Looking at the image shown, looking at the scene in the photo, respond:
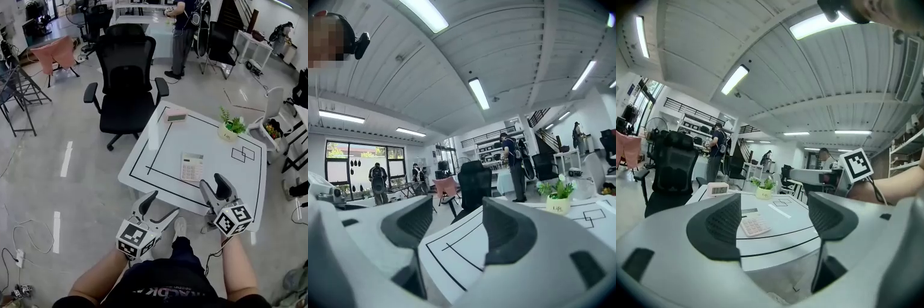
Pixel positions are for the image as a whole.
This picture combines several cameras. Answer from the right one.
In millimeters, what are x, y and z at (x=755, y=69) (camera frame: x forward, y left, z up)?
(1486, 344, 1793)

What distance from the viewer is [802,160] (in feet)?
17.27

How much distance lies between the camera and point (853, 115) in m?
1.93

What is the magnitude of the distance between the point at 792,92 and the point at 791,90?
2.57 inches

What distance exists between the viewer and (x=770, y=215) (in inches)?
17.81

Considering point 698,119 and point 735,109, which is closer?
point 698,119

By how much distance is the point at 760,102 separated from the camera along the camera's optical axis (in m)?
2.75

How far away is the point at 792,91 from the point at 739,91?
5.101 feet

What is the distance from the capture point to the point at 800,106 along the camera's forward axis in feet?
7.56

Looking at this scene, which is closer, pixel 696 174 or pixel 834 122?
pixel 696 174

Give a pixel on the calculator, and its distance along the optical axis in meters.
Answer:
(753,224), 0.324 meters

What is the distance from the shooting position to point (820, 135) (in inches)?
156.96

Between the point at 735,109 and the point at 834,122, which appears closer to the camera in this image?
the point at 834,122

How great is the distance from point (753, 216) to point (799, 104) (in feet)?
8.90

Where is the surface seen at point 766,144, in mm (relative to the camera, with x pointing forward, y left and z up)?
(5588, 246, 615)

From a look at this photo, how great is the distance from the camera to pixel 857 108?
160.4cm

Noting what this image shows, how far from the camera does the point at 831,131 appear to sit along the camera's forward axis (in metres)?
3.31

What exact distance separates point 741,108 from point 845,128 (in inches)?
163.72
